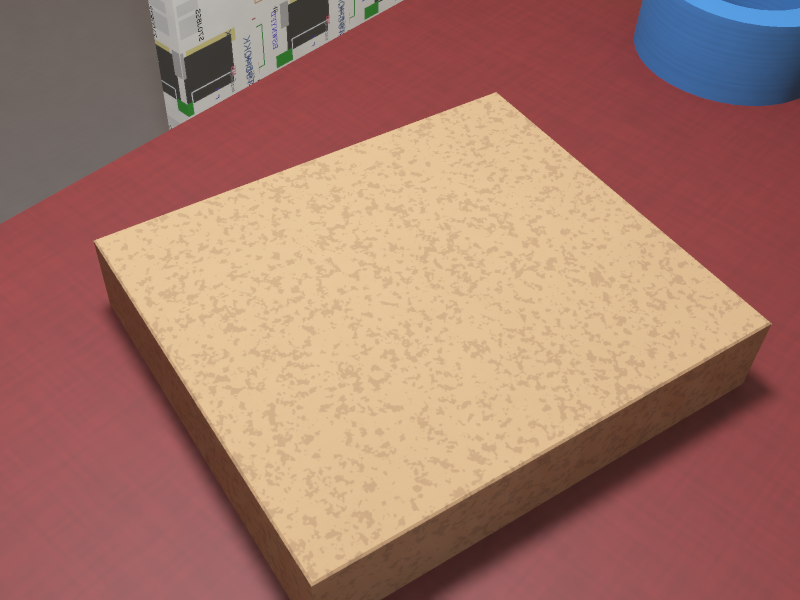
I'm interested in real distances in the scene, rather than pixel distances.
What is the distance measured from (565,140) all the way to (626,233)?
116 millimetres

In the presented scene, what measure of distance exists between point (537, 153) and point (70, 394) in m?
0.219

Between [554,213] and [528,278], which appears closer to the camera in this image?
[528,278]

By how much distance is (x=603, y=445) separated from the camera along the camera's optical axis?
34.4 cm

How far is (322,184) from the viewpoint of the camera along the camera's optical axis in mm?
404

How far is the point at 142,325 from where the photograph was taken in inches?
14.02

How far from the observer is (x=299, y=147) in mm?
481

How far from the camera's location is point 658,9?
0.520m

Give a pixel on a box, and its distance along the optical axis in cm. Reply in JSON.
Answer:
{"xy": [419, 341], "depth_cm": 34.7}

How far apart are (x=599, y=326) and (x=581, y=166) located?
93mm

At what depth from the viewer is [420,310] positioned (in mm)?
358

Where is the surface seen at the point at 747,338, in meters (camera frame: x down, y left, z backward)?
(0.014, -0.128, -0.357)

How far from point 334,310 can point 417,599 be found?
10.6 cm

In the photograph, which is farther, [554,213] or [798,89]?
[798,89]

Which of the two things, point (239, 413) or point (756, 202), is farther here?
point (756, 202)

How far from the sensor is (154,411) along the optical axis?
36.8 centimetres

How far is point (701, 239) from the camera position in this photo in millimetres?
447

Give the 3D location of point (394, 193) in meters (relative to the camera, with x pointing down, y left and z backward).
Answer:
(-0.044, 0.002, -0.402)
